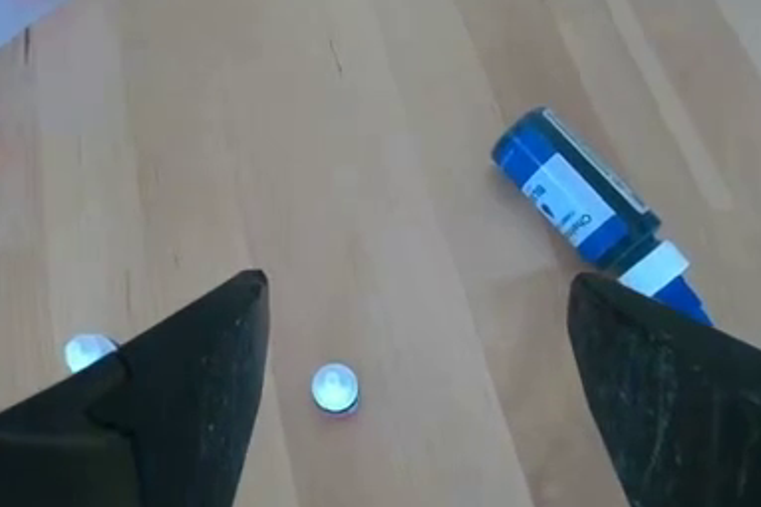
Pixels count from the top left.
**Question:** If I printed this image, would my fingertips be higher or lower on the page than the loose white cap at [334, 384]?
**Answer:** higher

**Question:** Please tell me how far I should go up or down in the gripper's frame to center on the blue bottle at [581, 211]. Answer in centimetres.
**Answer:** down 4.5 centimetres

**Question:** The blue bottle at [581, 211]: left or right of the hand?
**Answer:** right

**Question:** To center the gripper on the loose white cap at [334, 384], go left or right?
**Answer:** left

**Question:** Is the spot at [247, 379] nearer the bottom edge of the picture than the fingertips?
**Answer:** yes

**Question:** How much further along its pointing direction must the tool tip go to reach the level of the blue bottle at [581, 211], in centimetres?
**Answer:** 16.7 centimetres

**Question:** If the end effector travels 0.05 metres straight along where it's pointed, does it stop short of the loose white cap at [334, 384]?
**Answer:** yes

